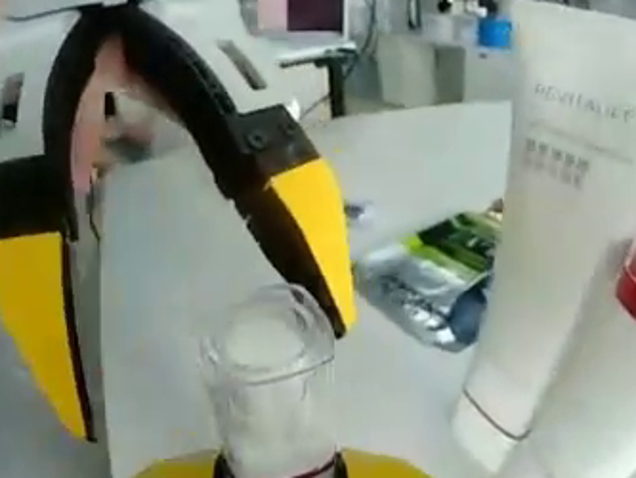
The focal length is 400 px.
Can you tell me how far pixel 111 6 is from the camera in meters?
0.108

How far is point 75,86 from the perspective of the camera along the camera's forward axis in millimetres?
96

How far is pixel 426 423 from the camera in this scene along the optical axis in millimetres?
186

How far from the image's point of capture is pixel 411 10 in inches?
149.96

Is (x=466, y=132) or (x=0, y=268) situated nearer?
(x=0, y=268)

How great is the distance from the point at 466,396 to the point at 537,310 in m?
0.065

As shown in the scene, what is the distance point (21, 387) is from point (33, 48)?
0.232 m

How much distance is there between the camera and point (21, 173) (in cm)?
8.0

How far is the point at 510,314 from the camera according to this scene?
0.131 metres

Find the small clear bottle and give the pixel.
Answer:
(270,410)

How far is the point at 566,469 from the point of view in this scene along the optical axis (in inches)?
3.89

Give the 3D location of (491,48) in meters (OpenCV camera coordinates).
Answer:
(1.305, -1.427, 2.580)

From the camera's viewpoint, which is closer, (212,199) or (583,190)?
(583,190)

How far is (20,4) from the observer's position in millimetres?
85

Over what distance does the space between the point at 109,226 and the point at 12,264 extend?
1.205ft

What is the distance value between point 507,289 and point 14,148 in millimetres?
158

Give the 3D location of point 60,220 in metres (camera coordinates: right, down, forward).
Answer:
(-0.058, -0.005, 0.078)

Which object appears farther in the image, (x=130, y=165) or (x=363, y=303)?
(x=130, y=165)

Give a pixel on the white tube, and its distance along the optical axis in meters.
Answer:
[547, 199], 0.108 meters
